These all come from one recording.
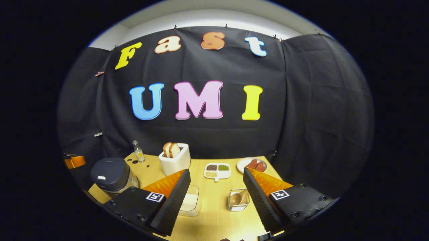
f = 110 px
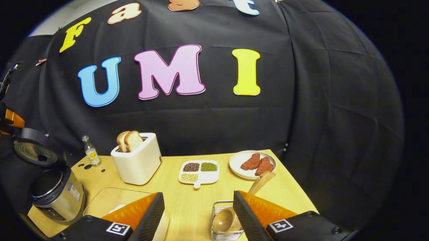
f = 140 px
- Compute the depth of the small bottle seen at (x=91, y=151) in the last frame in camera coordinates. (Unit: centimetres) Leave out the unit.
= 48.5
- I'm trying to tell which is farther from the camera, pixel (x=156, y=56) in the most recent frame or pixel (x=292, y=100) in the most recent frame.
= pixel (x=292, y=100) in the most recent frame
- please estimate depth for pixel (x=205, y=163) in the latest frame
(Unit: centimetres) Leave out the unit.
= 56.7
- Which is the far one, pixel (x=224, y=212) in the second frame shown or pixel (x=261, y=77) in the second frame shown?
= pixel (x=261, y=77) in the second frame shown
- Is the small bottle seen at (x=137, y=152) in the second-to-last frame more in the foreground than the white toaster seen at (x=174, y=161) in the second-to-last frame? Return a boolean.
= false
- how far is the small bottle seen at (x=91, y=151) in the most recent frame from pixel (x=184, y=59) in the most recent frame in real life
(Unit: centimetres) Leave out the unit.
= 72.5
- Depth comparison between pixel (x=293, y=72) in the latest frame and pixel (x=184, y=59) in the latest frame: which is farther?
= pixel (x=293, y=72) in the latest frame
